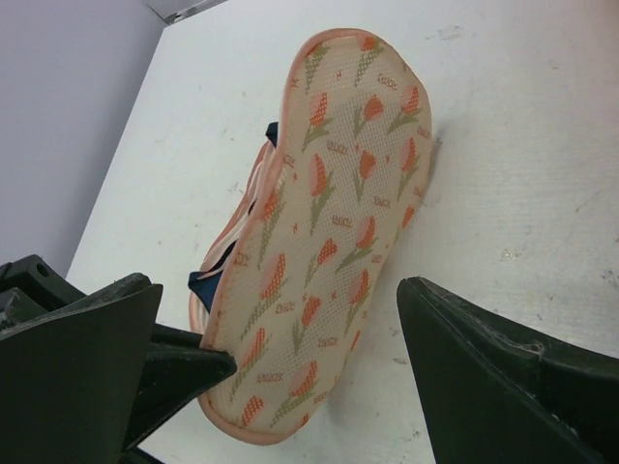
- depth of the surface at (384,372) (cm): 34.8
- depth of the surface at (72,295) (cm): 20.7
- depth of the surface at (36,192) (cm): 68.5
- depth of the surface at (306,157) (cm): 26.2
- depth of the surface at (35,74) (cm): 67.9
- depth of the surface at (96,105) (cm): 76.8
